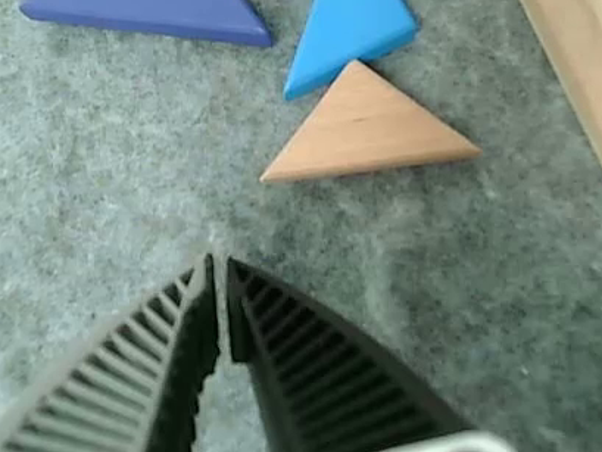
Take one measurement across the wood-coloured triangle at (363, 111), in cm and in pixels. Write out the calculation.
Actual size ≈ 2.5 cm
Edge pixels: (357, 60), (371, 171)
Size in pixels = √((371 - 357)² + (171 - 60)²) = 112 px
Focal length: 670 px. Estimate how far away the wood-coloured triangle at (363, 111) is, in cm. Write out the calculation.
Depth = focal length · actual size / size in pixels = 670 · 2.5 / 112 = 15.0 cm
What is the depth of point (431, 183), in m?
0.150
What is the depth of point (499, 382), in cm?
14.1
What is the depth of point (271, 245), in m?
0.154
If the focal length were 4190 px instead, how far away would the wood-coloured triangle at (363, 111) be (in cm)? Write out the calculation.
Depth = focal length · actual size / size in pixels = 4190 · 2.5 / 112 = 93.5 cm
